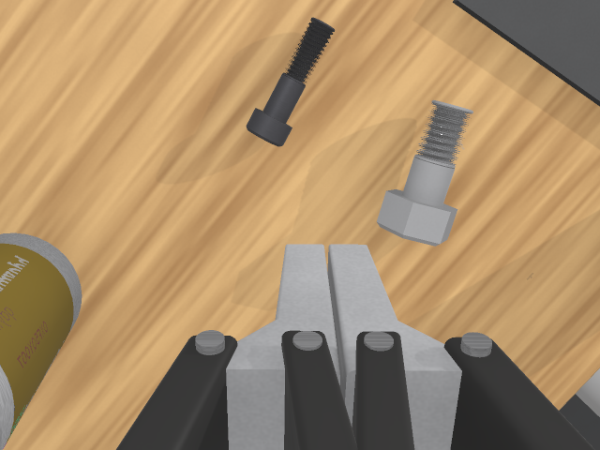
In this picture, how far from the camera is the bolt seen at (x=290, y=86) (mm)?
~237 millimetres

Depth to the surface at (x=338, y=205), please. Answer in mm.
~262 millimetres

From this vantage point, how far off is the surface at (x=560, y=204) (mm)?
~272 millimetres

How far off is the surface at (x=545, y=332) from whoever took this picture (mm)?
~285 millimetres

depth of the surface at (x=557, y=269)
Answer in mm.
~279 millimetres

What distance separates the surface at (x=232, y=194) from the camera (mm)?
~257 millimetres

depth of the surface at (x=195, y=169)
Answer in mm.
~253 millimetres

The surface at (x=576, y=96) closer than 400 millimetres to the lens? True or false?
True

